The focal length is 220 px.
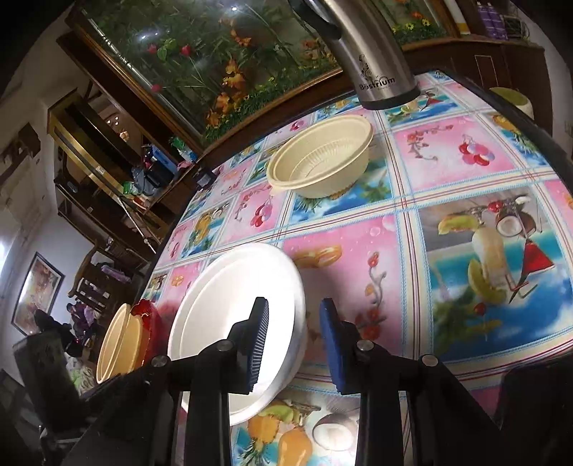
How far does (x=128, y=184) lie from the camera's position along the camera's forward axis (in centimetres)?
165.6

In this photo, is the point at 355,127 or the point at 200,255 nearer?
the point at 355,127

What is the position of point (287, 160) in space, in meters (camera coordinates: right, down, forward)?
(-0.007, -0.124, 0.300)

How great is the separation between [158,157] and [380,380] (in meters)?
1.98

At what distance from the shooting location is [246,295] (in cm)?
19.9

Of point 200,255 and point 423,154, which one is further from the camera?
point 200,255

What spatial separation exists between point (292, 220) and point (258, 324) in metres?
0.18

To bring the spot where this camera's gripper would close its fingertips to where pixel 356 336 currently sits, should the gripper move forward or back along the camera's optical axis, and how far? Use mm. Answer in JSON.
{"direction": "back", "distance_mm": 41}

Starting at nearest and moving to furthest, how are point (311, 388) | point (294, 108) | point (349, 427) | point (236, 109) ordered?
1. point (349, 427)
2. point (311, 388)
3. point (294, 108)
4. point (236, 109)

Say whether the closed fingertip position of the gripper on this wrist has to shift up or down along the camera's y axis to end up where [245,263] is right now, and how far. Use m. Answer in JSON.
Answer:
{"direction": "up", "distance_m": 0.022}

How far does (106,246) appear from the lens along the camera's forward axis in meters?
3.16

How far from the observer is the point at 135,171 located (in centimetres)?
154.8

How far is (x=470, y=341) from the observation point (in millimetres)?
94

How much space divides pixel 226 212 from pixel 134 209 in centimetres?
216.6

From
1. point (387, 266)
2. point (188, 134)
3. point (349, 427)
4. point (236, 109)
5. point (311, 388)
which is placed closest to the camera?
point (349, 427)

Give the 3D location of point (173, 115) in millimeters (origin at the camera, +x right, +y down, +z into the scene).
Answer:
(-845, -928, 1191)

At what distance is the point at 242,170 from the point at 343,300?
0.44 meters

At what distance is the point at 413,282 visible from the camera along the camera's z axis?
142 millimetres

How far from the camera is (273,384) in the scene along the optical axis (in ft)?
0.35

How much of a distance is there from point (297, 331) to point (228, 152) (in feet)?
4.91

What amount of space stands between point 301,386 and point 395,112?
1.295ft

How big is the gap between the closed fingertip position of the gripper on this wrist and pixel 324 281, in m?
0.07

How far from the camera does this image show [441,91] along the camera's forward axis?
24.9cm

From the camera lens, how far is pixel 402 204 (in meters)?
0.19

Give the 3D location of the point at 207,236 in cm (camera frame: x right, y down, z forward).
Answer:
(-16.2, -2.1, 39.9)

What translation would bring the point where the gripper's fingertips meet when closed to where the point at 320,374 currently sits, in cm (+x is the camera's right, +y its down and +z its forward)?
(2.0, 5.7, 1.3)

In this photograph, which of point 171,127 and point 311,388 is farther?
point 171,127
